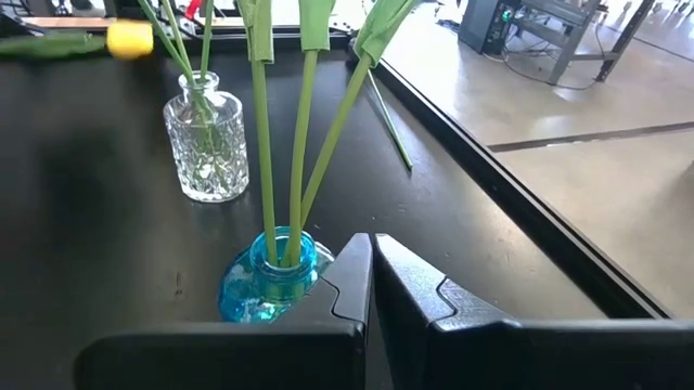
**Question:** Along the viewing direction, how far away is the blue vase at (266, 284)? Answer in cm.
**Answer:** 15.5

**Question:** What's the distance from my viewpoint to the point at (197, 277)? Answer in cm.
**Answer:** 26.3

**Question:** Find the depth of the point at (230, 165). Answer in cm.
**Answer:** 30.6

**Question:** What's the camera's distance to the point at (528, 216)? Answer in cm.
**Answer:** 34.7

